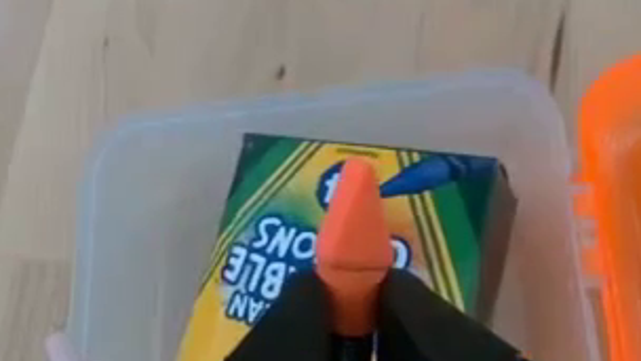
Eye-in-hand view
Question: How far off is the pencil at pixel (348, 317) from whoever took this picture?
Answer: 9.6 centimetres

Question: How far off is point (414, 131) from whoever took this picture?
Answer: 21.6 centimetres

Question: How far off is point (222, 100) from whoever took this picture?
Answer: 23.5 centimetres

Question: How far off is point (228, 296) from whoever took this picture?
Answer: 17.2 centimetres

Question: How far off is point (108, 243) from whoever took this picture?
Answer: 22.4 centimetres

Question: How far off is point (13, 60) from whoever took this picture?
Answer: 26.0 centimetres

Question: How far into the scene is point (209, 218), counting from the camera?
Answer: 21.9 centimetres

Question: Does point (460, 66) sit beyond the 9 centimetres mark from the camera? Reply YES or NO.
Answer: YES

